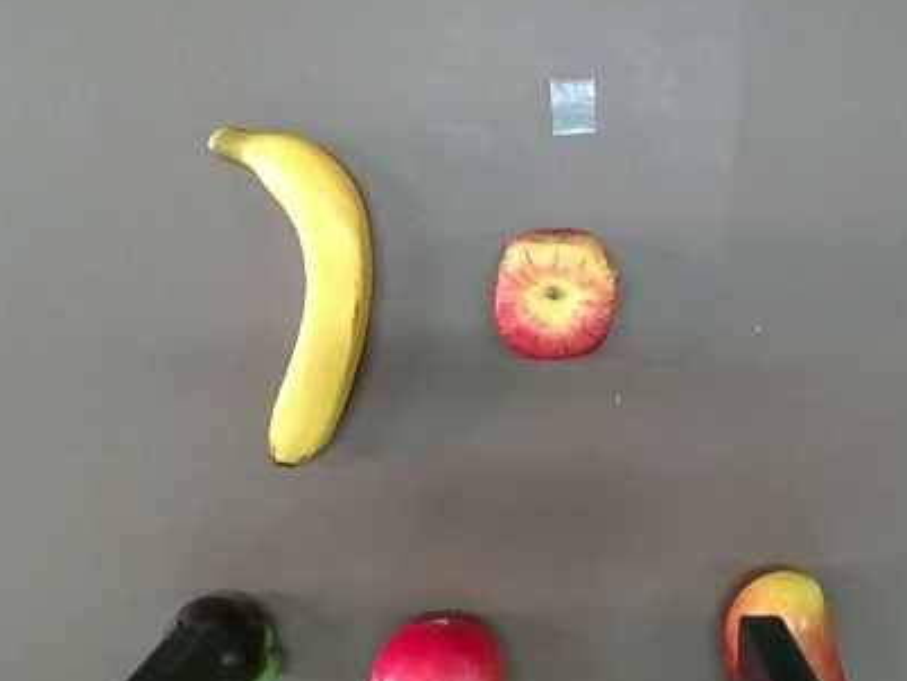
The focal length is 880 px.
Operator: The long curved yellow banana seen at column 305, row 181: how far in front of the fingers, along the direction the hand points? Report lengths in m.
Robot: around 0.308 m
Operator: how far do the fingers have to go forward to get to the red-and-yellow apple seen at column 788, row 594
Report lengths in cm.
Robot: around 30.6 cm
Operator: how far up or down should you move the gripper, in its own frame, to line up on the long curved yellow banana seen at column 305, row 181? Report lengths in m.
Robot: 0.103 m up
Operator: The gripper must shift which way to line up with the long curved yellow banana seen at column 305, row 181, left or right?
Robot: left
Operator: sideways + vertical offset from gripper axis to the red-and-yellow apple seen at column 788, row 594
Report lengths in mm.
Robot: 146 mm to the right; 122 mm down
